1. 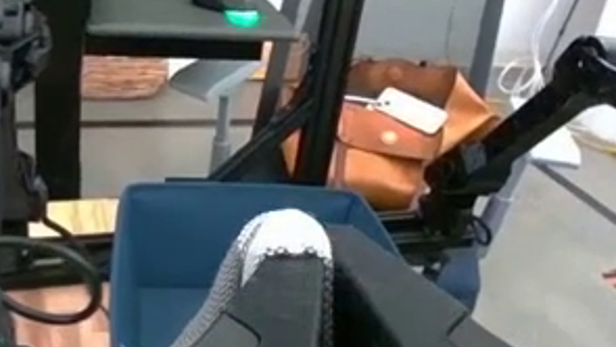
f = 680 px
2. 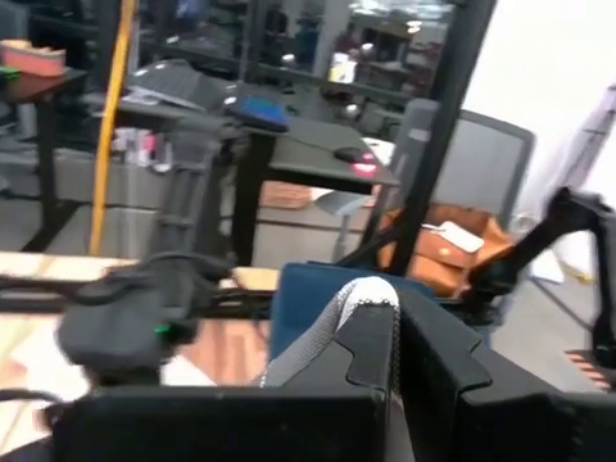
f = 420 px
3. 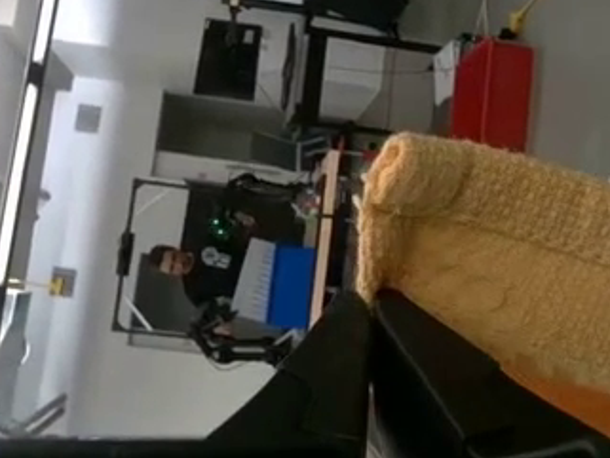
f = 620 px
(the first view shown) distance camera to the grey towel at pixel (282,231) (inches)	3.9
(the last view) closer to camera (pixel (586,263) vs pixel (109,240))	pixel (586,263)
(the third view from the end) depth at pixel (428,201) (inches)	35.8
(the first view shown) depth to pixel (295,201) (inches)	29.2
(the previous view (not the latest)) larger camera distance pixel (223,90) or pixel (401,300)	pixel (223,90)
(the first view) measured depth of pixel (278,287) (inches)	3.2
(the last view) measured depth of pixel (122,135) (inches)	174.7
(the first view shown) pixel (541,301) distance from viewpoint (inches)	75.6
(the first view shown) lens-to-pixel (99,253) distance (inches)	30.1
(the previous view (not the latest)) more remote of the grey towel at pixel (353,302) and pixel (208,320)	pixel (208,320)
